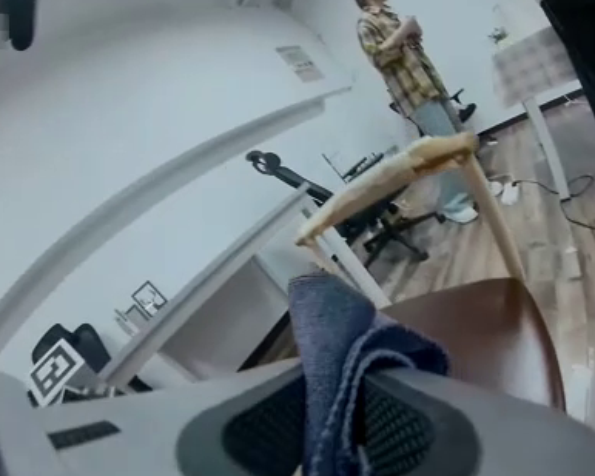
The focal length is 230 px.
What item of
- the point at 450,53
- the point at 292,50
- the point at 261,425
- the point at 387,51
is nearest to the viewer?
the point at 261,425

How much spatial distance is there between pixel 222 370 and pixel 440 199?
184.4 centimetres

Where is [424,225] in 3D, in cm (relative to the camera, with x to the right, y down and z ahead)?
(89.6, -9.6, 150.7)

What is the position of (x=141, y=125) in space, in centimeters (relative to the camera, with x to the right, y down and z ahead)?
(-110.6, -77.6, 145.1)

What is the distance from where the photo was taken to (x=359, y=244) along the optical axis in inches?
83.18

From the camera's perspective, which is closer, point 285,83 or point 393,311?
point 393,311

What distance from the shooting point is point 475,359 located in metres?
0.240

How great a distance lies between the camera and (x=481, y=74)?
1687 millimetres

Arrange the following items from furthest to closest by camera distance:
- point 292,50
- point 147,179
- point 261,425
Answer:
1. point 292,50
2. point 147,179
3. point 261,425

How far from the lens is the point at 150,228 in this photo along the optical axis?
1485 mm

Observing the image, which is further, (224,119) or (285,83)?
(285,83)

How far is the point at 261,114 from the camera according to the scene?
196.2cm

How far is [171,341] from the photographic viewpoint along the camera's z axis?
4.558ft

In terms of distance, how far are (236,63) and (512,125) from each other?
288.3cm

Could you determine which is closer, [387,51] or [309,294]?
[309,294]

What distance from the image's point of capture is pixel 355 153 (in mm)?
2587

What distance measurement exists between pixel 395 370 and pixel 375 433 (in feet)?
0.091

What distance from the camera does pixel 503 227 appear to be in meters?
0.259

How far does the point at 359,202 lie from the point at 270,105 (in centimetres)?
201.6

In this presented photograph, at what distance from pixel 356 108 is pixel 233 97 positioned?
166.4cm

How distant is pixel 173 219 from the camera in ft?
5.155

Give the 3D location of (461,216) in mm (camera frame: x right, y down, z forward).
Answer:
(957, -139, 1169)

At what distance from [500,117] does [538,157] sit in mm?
1220
